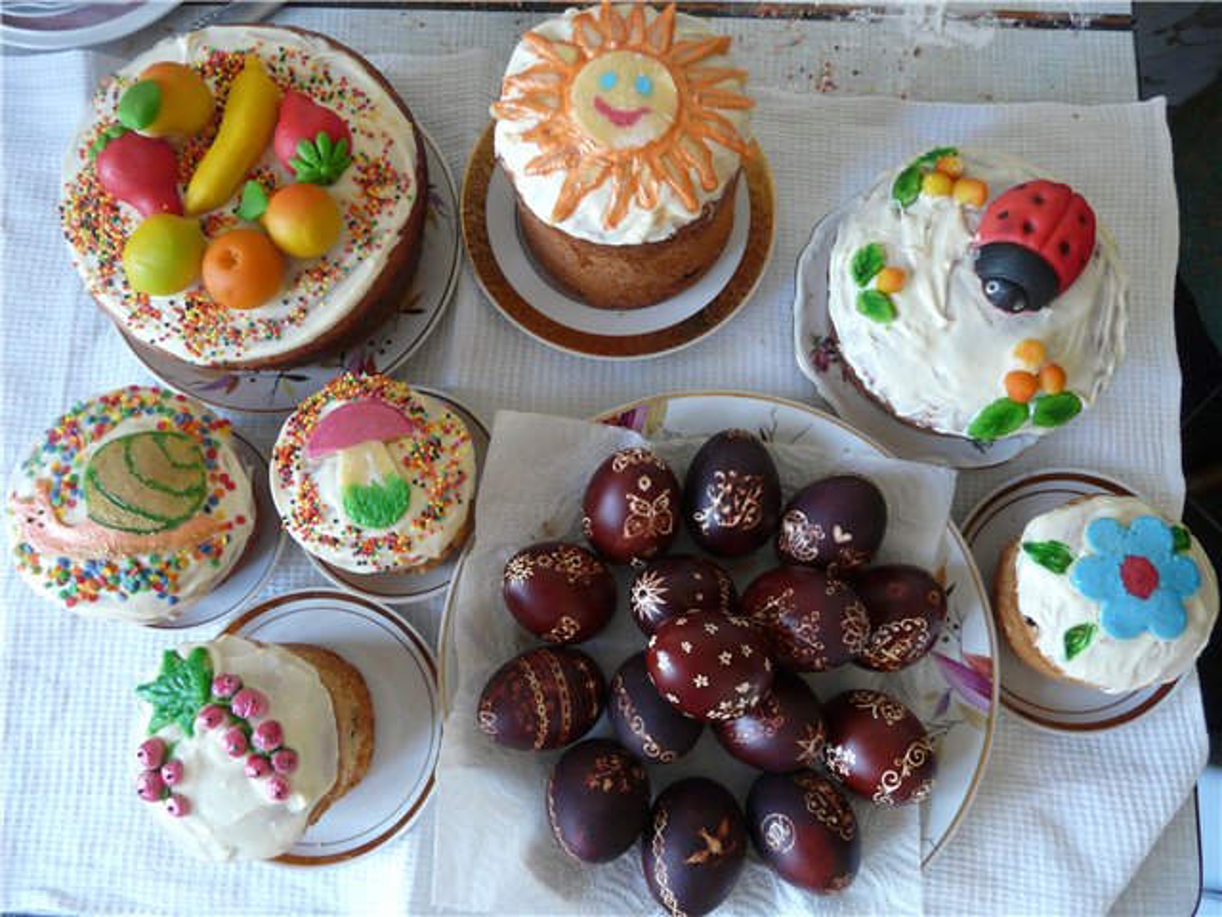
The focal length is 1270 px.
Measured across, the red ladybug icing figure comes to 45 mm.
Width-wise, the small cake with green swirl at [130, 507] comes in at 100 mm.
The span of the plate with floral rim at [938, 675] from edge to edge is 240 mm.
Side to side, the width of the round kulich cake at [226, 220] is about 161 mm.
